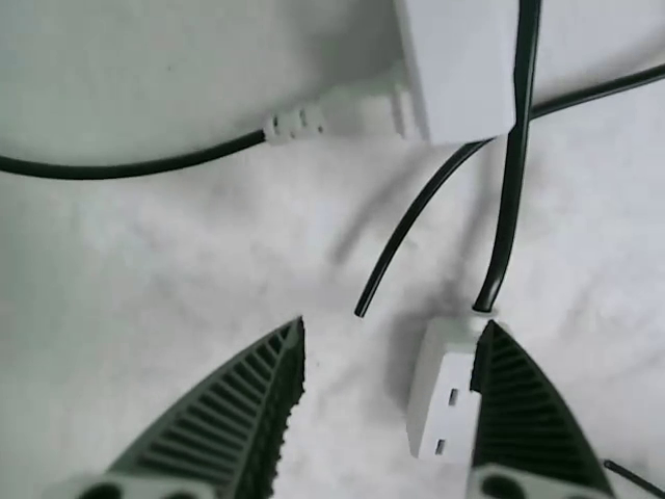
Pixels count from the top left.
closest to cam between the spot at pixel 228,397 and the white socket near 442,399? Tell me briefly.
That would be the spot at pixel 228,397.

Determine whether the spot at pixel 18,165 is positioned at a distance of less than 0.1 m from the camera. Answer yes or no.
no

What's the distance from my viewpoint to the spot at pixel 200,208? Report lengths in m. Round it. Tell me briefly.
About 0.14 m.

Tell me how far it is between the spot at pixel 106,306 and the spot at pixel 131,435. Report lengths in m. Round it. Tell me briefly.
About 0.06 m, straight-line.

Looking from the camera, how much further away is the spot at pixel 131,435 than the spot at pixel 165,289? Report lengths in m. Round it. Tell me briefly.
Roughly 0.03 m farther from the camera.

